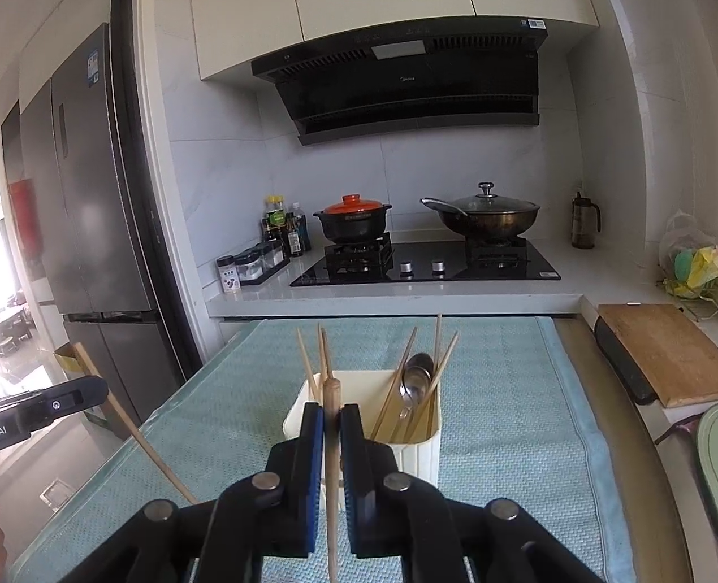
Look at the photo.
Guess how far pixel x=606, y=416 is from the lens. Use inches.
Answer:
It's about 16.2 in away.
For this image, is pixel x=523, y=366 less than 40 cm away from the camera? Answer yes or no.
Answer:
no
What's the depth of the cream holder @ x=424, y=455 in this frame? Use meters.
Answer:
Around 0.298 m.
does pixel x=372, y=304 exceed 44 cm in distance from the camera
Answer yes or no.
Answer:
yes
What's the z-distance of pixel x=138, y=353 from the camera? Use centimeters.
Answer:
107.6 cm, roughly.
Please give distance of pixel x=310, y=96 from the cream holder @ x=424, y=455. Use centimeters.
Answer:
Looks like 114.7 cm.
